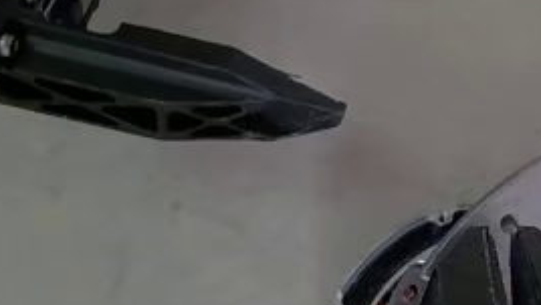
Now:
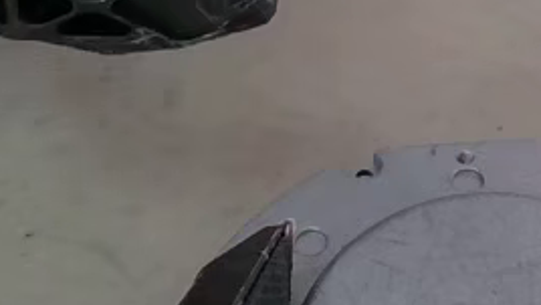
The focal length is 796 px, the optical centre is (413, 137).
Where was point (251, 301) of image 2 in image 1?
on the gripper
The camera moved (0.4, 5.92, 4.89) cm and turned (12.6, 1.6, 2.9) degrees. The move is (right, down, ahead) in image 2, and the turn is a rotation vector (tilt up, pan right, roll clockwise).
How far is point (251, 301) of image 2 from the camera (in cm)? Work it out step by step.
In image 1: it moves with the camera, so can't triangulate
Estimated depth ≈ 8.4 cm
